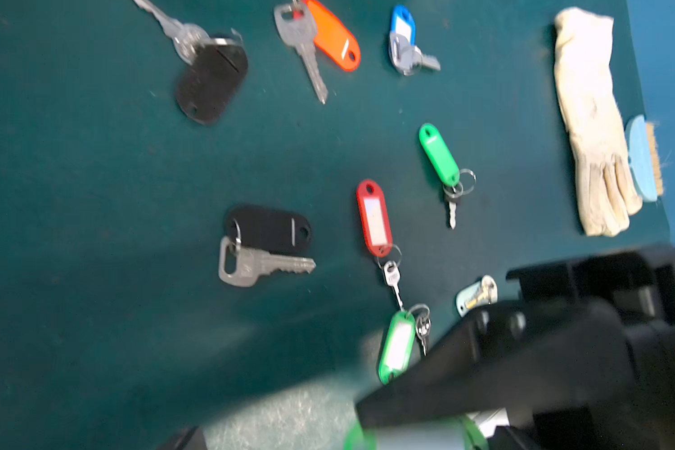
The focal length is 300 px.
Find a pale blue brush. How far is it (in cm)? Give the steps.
Position in the image: (643, 159)
Opposite edges: (636, 116), (651, 201)
Apparent size = sqrt((651 - 636)^2 + (201 - 116)^2) = 86 px
Physical size ≈ 11.8 cm
Depth = focal length * physical size / apparent size = 300 * 11.8 / 86 = 41.2 cm
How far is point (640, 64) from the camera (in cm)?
47.4
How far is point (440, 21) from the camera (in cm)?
24.4
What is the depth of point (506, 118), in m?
0.282
